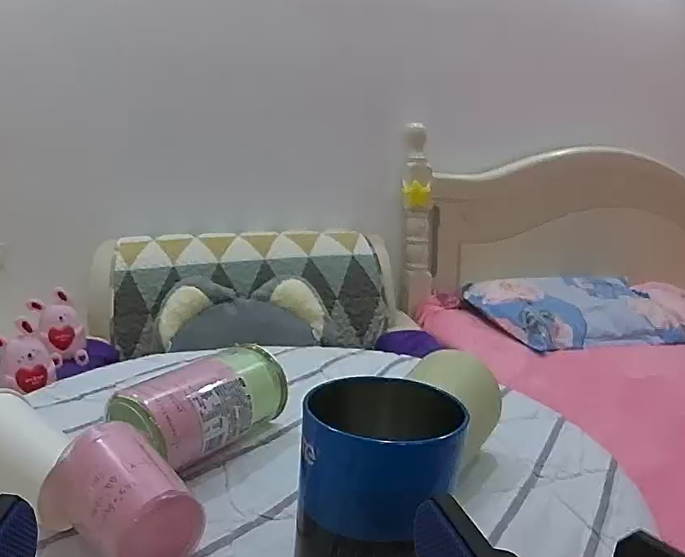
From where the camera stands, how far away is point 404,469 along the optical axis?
0.16 meters

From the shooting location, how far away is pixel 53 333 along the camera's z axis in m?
0.89

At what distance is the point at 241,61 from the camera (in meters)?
1.27

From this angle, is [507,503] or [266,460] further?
[266,460]

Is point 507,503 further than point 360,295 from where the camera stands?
No

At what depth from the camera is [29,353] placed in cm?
68.4

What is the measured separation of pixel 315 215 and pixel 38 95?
2.797ft

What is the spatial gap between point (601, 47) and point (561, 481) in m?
1.71

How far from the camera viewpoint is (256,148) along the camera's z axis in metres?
1.32

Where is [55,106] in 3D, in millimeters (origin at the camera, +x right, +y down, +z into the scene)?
(-753, -509, 1177)

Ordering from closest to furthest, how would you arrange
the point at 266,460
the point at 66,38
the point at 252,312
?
the point at 266,460
the point at 252,312
the point at 66,38

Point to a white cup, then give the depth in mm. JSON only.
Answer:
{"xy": [1, 449], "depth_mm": 228}

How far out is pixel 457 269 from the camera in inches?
57.55

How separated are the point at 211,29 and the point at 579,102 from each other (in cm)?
117.1

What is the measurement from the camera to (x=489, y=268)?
1.48 m

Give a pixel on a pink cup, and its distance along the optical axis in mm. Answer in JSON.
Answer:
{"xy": [119, 506], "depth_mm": 198}

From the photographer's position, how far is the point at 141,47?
1.20 meters

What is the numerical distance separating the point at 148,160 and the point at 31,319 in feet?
1.84

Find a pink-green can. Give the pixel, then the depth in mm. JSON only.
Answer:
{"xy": [205, 404], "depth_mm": 317}

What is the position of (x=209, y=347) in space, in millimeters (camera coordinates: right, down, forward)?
(-272, 140, 1005)
